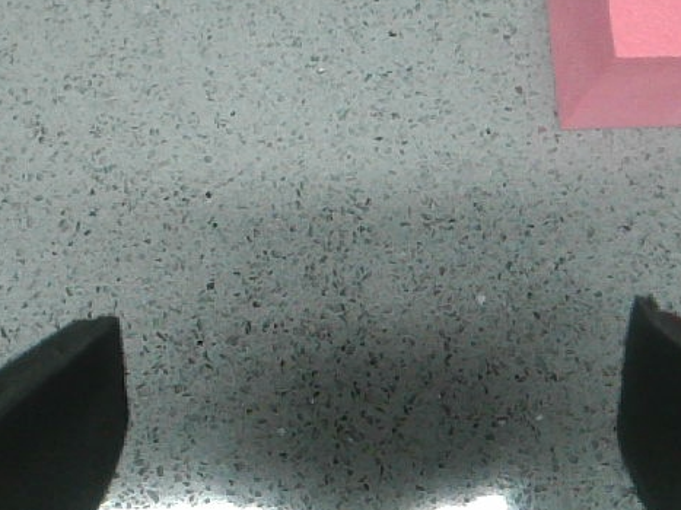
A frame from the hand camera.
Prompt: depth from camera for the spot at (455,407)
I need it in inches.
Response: Its depth is about 9.5in.

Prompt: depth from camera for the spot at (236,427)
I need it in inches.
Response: Its depth is about 9.5in.

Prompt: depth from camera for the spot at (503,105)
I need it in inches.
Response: Its depth is about 10.4in.

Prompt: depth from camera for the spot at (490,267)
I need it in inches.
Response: Its depth is about 9.9in.

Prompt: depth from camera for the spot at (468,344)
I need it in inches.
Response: Its depth is about 9.7in.

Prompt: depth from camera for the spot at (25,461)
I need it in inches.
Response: Its depth is about 3.1in.

